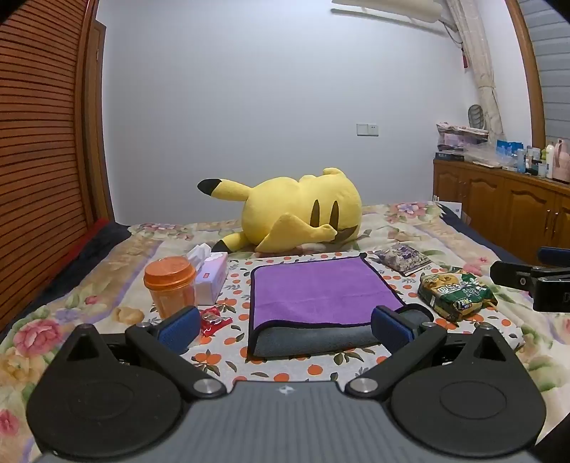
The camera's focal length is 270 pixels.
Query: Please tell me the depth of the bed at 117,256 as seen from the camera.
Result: 0.722 m
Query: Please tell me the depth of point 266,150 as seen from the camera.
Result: 1.761 m
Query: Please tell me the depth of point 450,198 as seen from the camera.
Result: 1.712 m
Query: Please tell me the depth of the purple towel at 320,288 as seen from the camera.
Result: 0.559 m
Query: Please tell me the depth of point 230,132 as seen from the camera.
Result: 1.691 m
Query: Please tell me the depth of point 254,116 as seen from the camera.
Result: 1.670 m
